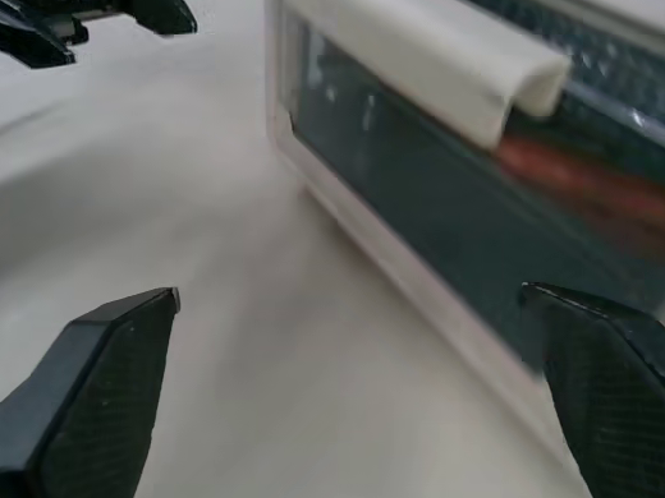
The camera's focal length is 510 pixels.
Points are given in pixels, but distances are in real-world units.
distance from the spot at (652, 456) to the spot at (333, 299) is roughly 9.6 inches
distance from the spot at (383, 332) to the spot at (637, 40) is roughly 7.5 inches
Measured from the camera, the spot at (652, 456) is 2.5 inches away.
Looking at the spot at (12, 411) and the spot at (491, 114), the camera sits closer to the spot at (12, 411).
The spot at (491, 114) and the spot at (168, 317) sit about 4.1 inches from each other.
